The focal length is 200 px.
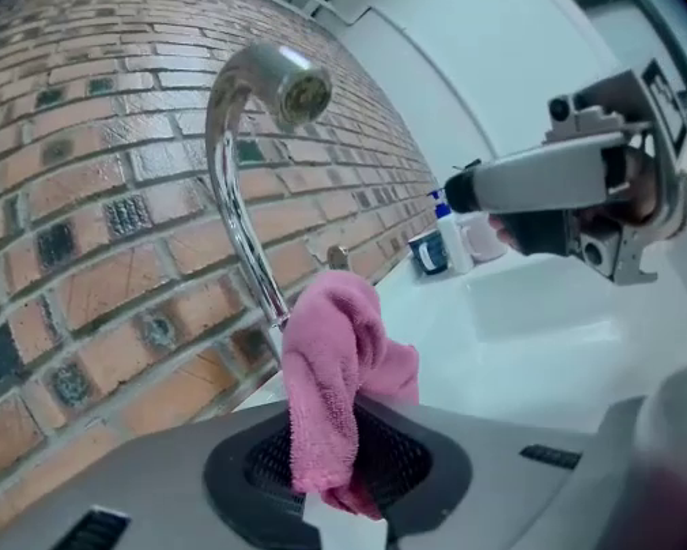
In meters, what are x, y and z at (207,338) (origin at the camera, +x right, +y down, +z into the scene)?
(-0.138, 0.063, 0.176)

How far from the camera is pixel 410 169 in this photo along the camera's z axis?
33.08 inches

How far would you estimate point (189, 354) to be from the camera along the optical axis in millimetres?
158

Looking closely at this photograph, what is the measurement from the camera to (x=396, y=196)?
61.7 cm

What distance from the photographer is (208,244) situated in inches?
7.94

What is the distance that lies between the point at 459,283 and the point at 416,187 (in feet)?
2.025

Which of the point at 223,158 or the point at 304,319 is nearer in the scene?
the point at 304,319

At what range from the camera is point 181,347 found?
15.5 cm

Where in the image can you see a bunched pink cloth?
(335, 369)

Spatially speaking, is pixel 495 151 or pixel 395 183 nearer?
pixel 395 183

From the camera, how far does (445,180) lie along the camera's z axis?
1.183 m

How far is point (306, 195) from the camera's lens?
33.7 cm

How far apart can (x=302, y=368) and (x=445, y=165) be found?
1446 millimetres

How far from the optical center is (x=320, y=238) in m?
0.332

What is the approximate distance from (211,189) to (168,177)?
0.055 metres

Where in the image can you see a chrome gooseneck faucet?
(226, 158)

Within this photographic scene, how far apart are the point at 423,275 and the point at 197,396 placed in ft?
1.603

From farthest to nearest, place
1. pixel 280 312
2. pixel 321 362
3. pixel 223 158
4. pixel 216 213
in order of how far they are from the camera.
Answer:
pixel 216 213
pixel 280 312
pixel 223 158
pixel 321 362

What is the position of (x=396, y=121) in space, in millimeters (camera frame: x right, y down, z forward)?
(306, -868, 1016)
